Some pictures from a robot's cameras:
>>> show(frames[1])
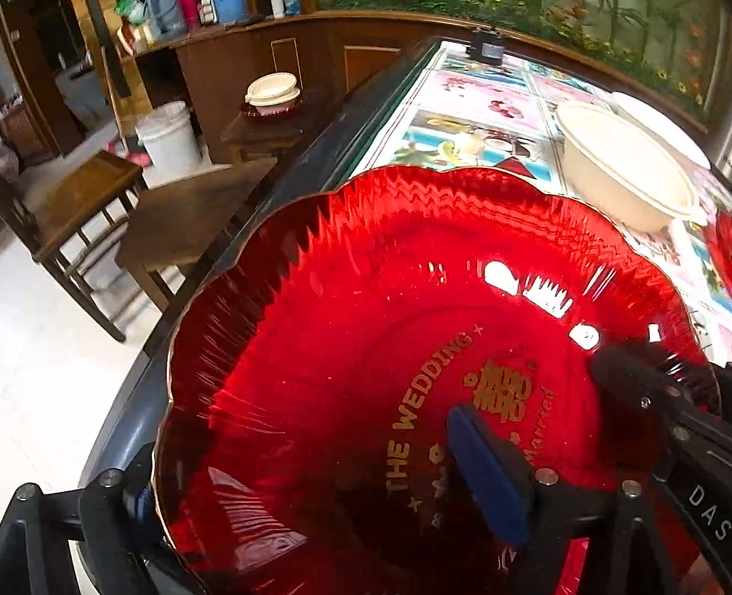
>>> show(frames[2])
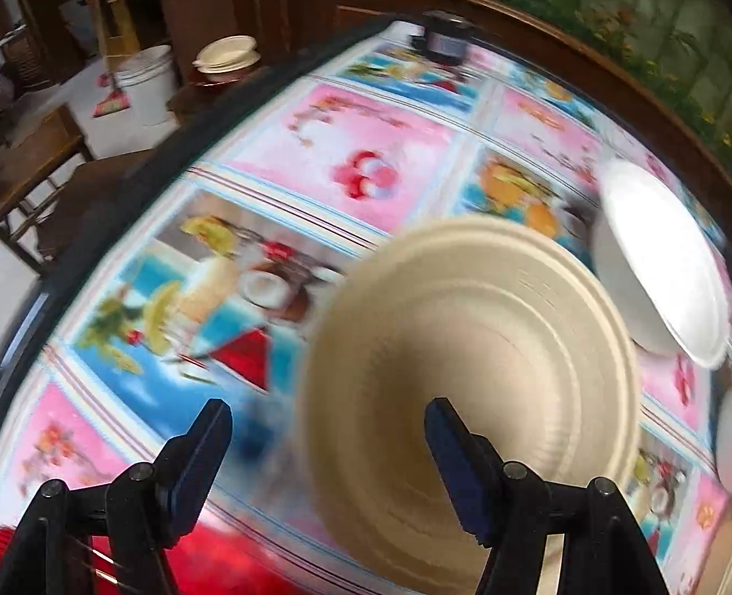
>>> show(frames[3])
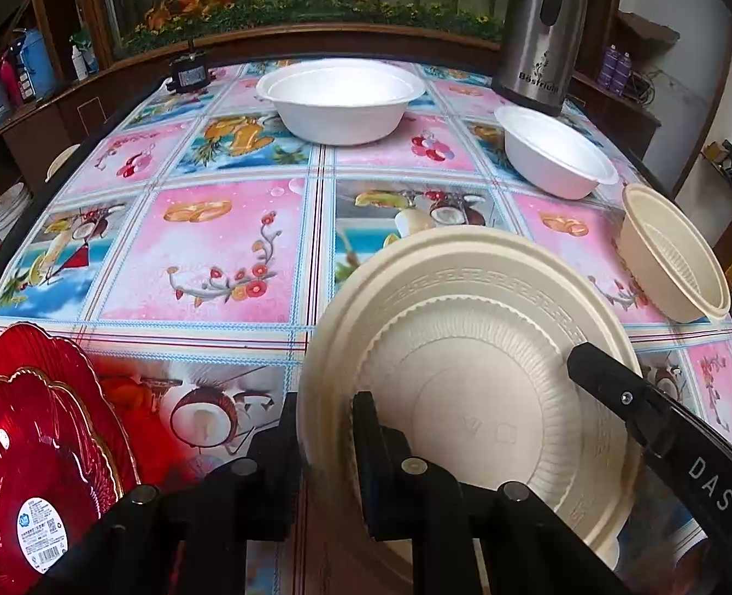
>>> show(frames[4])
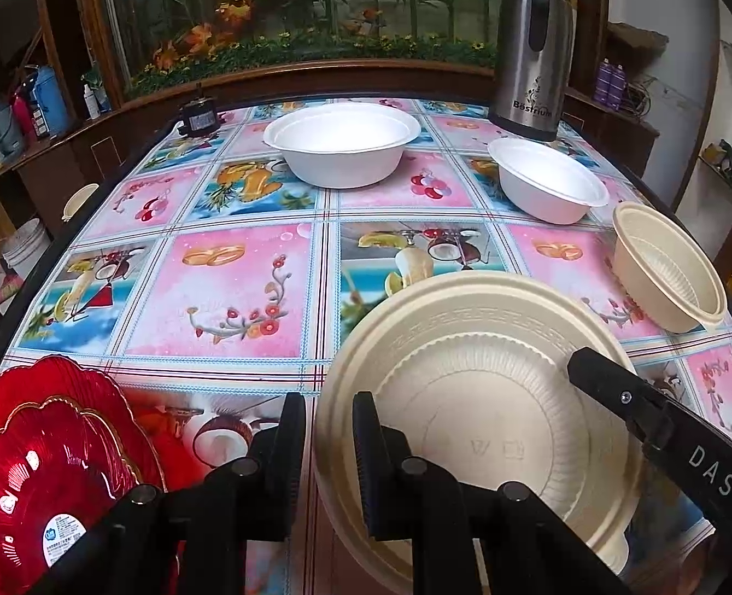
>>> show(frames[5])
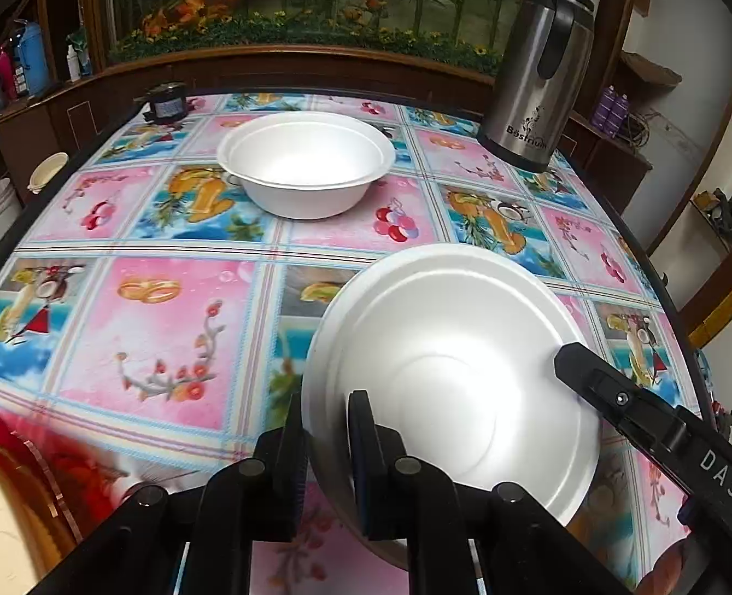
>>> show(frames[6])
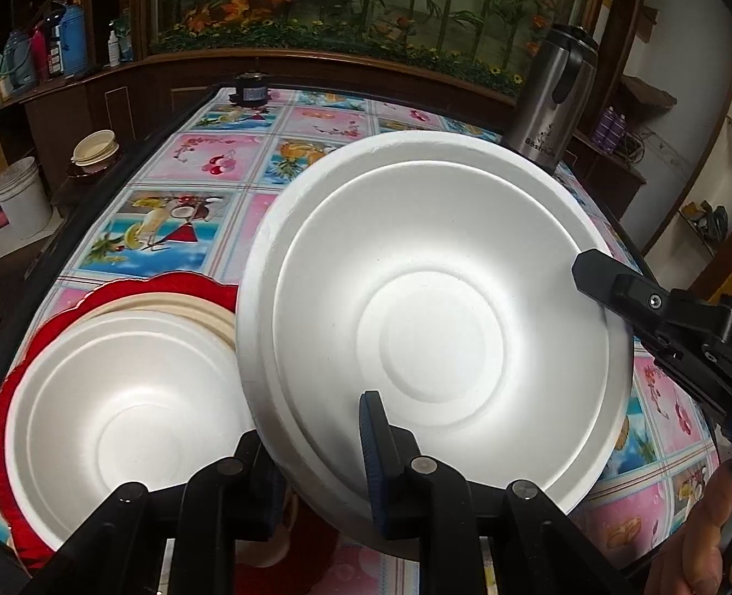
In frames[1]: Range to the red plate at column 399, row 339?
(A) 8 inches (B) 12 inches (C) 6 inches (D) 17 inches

C

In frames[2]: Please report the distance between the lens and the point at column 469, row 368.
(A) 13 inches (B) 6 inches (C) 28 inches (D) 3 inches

B

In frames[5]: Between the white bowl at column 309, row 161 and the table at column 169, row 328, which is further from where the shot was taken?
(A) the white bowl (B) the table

A

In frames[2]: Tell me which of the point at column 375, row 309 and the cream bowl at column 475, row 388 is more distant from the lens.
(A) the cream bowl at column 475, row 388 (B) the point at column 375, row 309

A

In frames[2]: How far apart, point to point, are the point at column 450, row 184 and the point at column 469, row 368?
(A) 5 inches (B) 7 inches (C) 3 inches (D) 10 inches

A

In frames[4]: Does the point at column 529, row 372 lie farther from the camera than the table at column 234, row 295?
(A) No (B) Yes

A

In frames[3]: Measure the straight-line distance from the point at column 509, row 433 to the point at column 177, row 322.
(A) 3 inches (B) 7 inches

B

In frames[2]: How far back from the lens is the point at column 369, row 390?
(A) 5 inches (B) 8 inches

A

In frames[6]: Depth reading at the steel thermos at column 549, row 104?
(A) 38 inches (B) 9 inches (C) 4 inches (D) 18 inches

D

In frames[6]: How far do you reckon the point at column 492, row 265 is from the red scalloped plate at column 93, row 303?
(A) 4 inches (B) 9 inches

B

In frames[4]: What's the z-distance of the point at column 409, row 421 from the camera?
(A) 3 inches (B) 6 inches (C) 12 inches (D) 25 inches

B

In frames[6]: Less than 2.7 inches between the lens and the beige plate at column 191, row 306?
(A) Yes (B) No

B

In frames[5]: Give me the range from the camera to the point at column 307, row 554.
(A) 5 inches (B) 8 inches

A

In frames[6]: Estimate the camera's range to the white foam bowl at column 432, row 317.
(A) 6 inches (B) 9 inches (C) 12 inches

A

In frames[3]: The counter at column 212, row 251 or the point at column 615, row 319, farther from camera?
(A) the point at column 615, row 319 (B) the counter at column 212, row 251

B

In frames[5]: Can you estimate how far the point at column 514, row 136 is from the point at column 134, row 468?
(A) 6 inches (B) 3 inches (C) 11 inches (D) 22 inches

D

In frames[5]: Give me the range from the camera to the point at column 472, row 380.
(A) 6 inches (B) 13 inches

A

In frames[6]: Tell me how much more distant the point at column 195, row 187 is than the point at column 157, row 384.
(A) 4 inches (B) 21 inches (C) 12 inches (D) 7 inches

D

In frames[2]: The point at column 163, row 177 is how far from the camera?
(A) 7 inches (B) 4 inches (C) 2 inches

A

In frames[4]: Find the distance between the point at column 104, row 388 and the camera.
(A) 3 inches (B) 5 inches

B

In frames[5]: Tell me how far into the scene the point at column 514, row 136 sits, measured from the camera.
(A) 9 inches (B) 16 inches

B

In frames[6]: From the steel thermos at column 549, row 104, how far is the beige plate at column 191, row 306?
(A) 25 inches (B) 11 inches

A

